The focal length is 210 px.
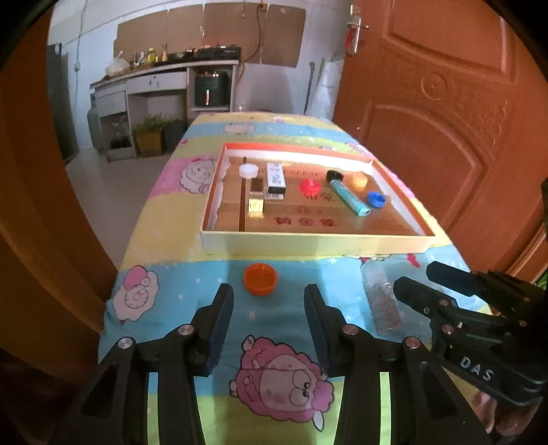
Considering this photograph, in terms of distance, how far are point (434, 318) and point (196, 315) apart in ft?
0.43

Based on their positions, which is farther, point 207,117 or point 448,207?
point 207,117

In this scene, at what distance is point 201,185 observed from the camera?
0.30 metres

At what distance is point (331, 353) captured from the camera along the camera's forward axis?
68 millimetres

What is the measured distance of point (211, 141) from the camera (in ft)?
1.45

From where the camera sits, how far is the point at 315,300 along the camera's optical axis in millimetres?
101

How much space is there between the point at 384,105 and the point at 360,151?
288 mm

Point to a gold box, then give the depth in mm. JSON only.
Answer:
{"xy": [256, 202], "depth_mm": 252}

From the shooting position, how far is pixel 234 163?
0.35 metres

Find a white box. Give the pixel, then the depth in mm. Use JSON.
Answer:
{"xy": [276, 178], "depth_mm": 308}

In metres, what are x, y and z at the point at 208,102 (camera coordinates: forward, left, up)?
(1.324, 0.468, 0.995)

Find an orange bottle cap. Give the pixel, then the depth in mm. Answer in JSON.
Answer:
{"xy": [260, 278], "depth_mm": 192}

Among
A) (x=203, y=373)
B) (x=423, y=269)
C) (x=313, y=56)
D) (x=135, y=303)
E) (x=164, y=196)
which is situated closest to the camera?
(x=203, y=373)

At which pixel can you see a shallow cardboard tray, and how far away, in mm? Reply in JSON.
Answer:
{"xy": [308, 241], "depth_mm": 207}

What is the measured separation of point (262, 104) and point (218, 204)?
1.87 metres

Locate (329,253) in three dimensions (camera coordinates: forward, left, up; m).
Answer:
(0.225, -0.064, -0.021)

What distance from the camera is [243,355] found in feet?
0.48

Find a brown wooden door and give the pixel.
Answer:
(445, 120)

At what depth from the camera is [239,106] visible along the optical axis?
1698 mm

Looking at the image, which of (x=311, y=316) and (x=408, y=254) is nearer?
(x=311, y=316)

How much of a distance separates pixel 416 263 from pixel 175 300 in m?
0.29

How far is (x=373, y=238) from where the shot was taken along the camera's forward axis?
0.697ft
